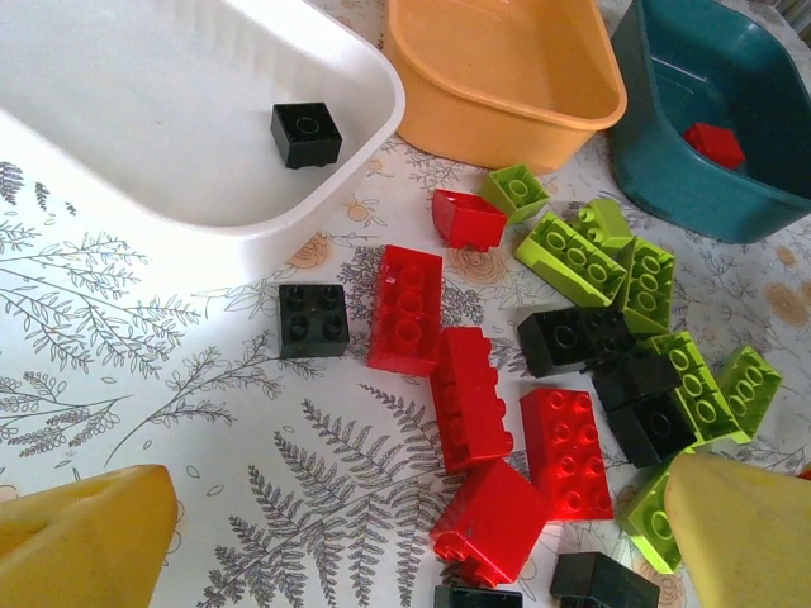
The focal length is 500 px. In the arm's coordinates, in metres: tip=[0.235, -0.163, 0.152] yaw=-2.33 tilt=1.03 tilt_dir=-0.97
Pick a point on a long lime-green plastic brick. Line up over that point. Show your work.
Long lime-green plastic brick: at (555, 252)
Where the gripper would land: (315, 550)
Offset right in the picture ~ 0.130 m
Offset up in the picture ~ 0.164 m
Picture right, in the arm's axes = (cos(yaw), sin(yaw)) = (cos(-2.33), sin(-2.33)) = (-0.688, -0.725)
Picture up, in the arm's axes = (-sin(yaw), cos(yaw)) = (0.725, -0.688)
Move = offset right * picture right + offset up * picture up = 0.130 * (-0.688, -0.725) + 0.164 * (0.725, -0.688) = (0.029, -0.207) m
Target = tip + move = (0.235, -0.163) + (0.029, -0.207) = (0.264, -0.370) m
Distance to move = sqrt(0.029**2 + (-0.207)**2) = 0.209 m
Lined up before moving (within 0.02 m)? 0.209 >= 0.02, so no
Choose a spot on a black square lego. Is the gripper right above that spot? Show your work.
Black square lego: at (308, 139)
Where the gripper would land: (315, 550)
Offset right in the picture ~ -0.026 m
Offset up in the picture ~ 0.204 m
Picture right, in the arm's axes = (cos(yaw), sin(yaw)) = (cos(-2.33), sin(-2.33)) = (-0.688, -0.725)
Picture up, in the arm's axes = (-sin(yaw), cos(yaw)) = (0.725, -0.688)
Move = offset right * picture right + offset up * picture up = -0.026 * (-0.688, -0.725) + 0.204 * (0.725, -0.688) = (0.166, -0.122) m
Target = tip + move = (0.235, -0.163) + (0.166, -0.122) = (0.401, -0.285) m
Distance to move = sqrt(0.166**2 + (-0.122)**2) = 0.206 m
Lined up (within 0.02 m)? 0.206 >= 0.02, so no
